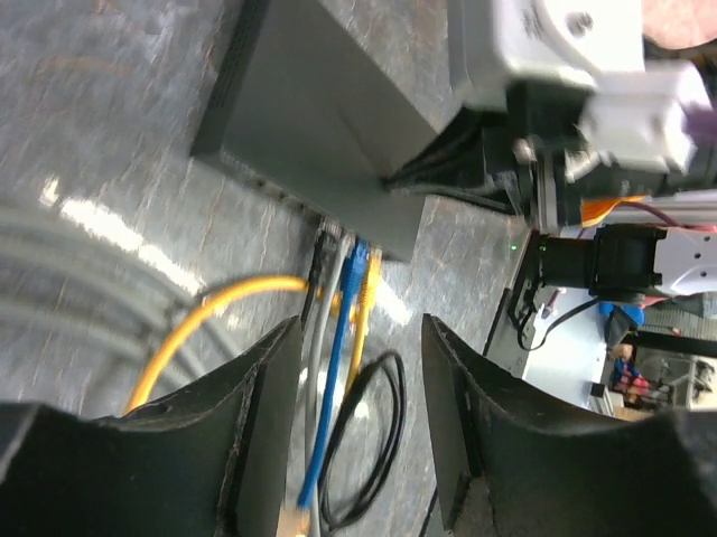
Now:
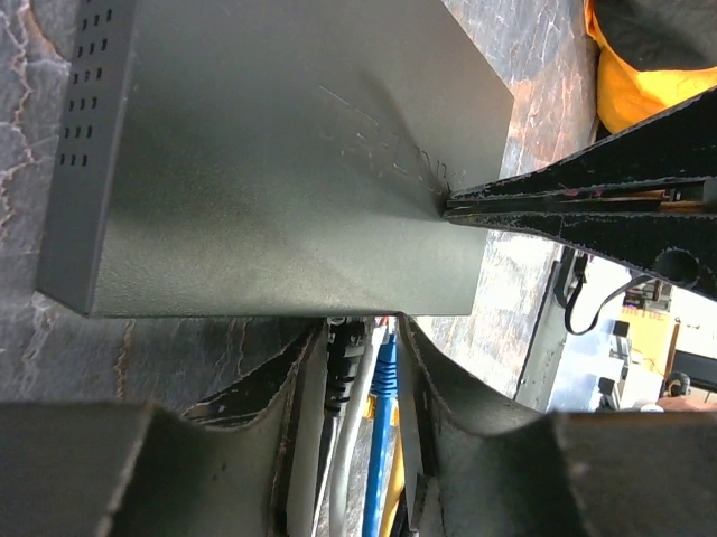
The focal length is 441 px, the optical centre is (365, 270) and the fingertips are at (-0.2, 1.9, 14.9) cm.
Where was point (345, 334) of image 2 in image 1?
[324, 235]
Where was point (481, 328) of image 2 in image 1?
[433, 306]
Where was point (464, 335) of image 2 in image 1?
[417, 302]
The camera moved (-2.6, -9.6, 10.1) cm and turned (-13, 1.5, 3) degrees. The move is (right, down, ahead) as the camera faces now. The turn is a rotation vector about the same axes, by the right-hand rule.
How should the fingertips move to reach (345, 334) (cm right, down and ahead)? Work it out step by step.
Same point in image 1: (324, 235)
Lens distortion: small
Without the rotation = (324, 235) rotated by (13, -1.5, -3) degrees = (306, 133)
Parallax in y = 133 - 334 = -201 px
Pixels from centre = 133 - 270 = -137 px
Depth = (focal length * move down - pixels from centre * move ahead) / parallax = (441 * (-9.6) - (-137) * 10.1) / (-201) = (-4233.6 - (-1383.7)) / (-201) = -2849.9 / (-201) = 14.2 cm
Right of the camera = (x - centre x) * depth / focal length = (345 - 365) * 14.2 / 441 = -0.6 cm
Down from the camera = (y - centre y) * depth / focal length = (334 - 270) * 14.2 / 441 = 2.1 cm
Offset = (right, down, depth) - fingertips = (-0.6, 2.1, 14.2) - (-0.2, 1.9, 14.9) = (-0.4, 0.2, -0.7) cm
Between the fingers? yes
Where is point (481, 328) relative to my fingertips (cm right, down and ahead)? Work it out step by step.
Same point in image 1: (433, 306)
Lens distortion: small
Without the rotation = (433, 306) rotated by (13, -1.5, -3) degrees = (421, 202)
Parallax in y = 202 - 328 = -126 px
Pixels from centre = 202 - 270 = -68 px
Depth = (focal length * move down - pixels from centre * move ahead) / parallax = (441 * (-9.6) - (-68) * 10.1) / (-126) = (-4233.6 - (-686.8)) / (-126) = -3546.8 / (-126) = 28.1 cm
Right of the camera = (x - centre x) * depth / focal length = (481 - 365) * 28.1 / 441 = 7.4 cm
Down from the camera = (y - centre y) * depth / focal length = (328 - 270) * 28.1 / 441 = 3.7 cm
Offset = (right, down, depth) - fingertips = (7.4, 3.7, 28.1) - (-0.2, 1.9, 14.9) = (7.6, 1.8, 13.2) cm
Between the fingers? no
